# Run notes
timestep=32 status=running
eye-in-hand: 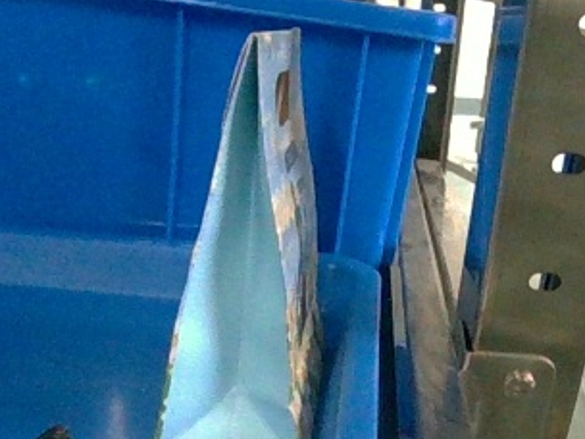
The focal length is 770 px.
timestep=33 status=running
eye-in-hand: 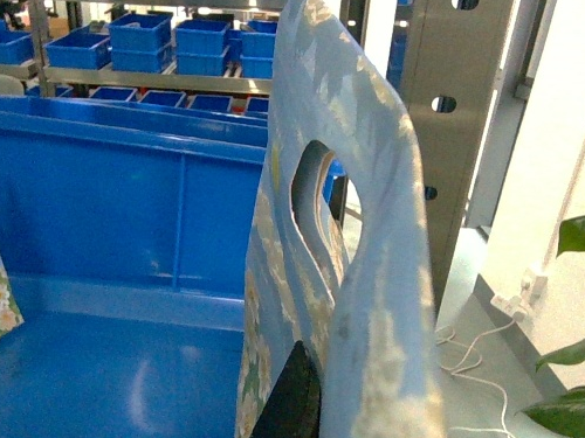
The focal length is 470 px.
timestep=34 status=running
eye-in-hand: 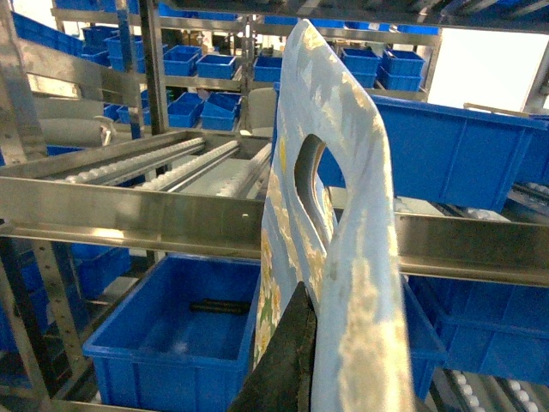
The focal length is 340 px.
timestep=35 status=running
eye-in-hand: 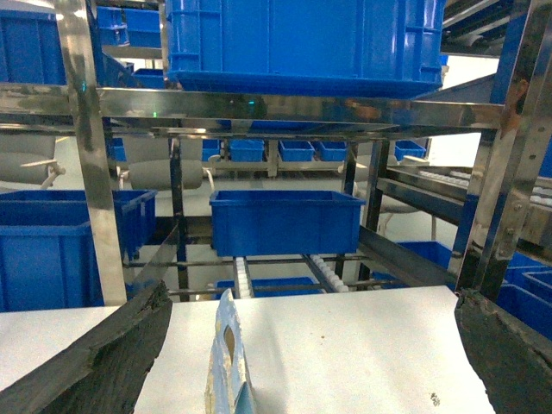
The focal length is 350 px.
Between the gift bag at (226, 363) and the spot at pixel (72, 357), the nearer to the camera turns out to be the spot at pixel (72, 357).
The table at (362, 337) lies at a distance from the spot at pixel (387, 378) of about 8.2 cm.
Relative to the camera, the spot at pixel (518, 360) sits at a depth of 7.6 cm.
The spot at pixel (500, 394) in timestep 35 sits 8.4 cm from the camera.
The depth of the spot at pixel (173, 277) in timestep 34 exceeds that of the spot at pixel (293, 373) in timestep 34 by 110.0 cm.
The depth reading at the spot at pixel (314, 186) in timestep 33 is 10.3 cm.
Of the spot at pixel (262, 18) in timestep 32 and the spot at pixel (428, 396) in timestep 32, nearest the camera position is the spot at pixel (428, 396) in timestep 32.
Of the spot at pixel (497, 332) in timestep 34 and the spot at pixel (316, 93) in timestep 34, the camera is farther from the spot at pixel (497, 332) in timestep 34.
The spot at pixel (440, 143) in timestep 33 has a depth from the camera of 26.6 cm.
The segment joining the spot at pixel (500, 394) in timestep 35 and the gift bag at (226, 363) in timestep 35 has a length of 28.1 cm.
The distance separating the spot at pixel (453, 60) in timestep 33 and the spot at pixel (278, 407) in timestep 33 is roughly 22.3 cm.
